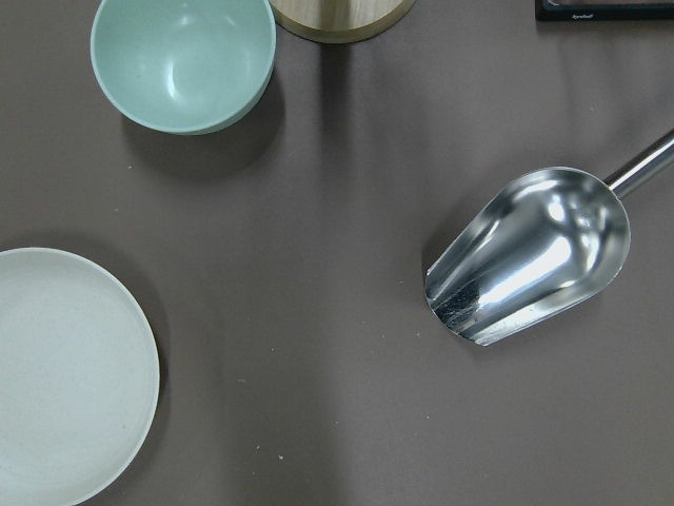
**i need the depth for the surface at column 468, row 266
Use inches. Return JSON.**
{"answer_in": 14}

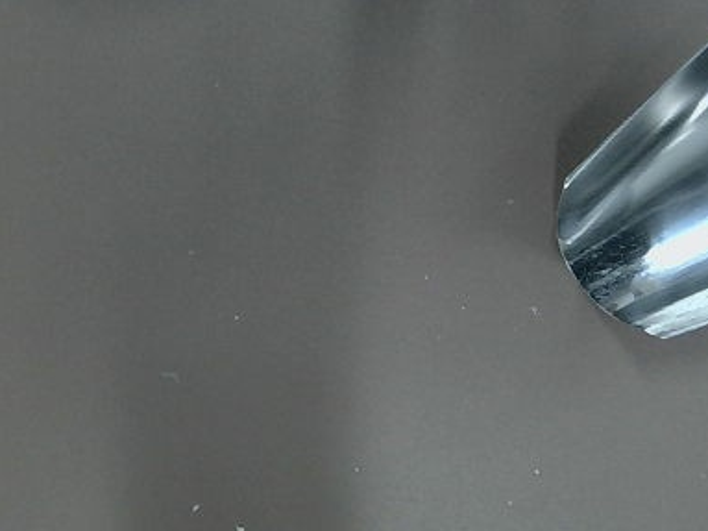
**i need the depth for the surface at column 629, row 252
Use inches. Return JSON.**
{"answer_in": 12}

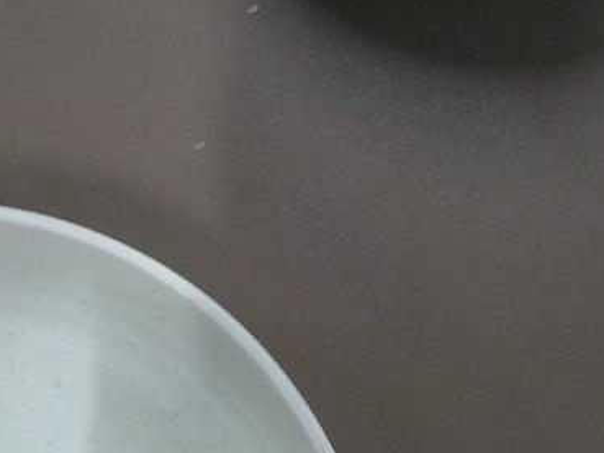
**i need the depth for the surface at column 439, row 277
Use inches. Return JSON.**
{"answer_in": 7}

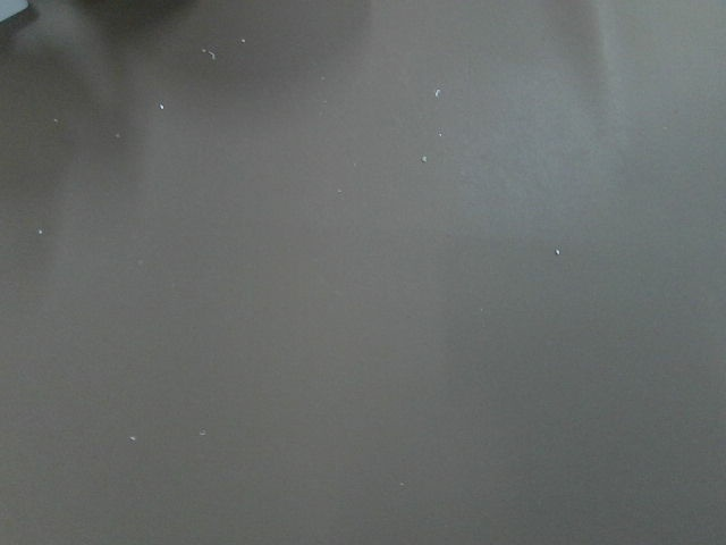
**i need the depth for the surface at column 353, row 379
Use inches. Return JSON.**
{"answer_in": 12}

